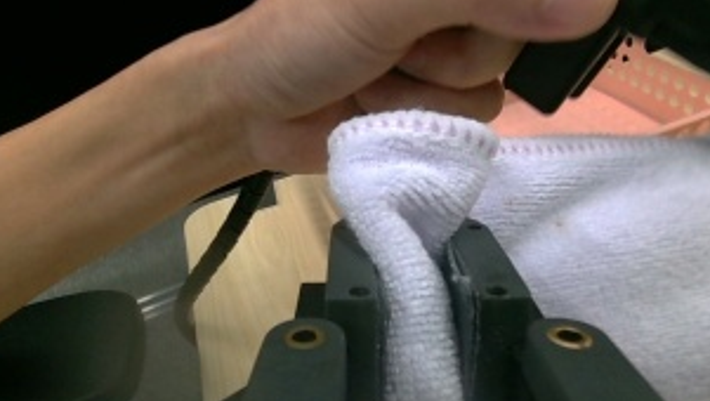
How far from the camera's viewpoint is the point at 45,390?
0.27 metres

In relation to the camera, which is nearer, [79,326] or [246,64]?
[246,64]

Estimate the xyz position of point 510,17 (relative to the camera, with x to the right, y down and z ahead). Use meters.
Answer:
(0.039, -0.046, 0.130)

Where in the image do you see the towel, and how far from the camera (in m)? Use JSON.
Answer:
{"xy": [416, 196], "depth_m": 0.106}

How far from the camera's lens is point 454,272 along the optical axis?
92 mm

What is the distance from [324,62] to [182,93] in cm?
5.6

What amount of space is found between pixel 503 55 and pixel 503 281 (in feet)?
0.30

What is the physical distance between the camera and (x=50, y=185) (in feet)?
0.63

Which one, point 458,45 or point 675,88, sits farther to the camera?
point 675,88

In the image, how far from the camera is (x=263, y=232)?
0.42 metres

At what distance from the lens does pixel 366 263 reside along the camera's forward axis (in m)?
0.09

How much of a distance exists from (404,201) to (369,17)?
0.198 feet

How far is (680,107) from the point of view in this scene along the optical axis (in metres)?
0.41

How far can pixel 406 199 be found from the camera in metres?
0.11

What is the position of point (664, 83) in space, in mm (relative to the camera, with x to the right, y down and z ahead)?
(254, -96, 421)

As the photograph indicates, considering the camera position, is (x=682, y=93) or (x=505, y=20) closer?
(x=505, y=20)

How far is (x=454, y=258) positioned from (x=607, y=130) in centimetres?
40.3

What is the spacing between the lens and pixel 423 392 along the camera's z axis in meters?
0.08
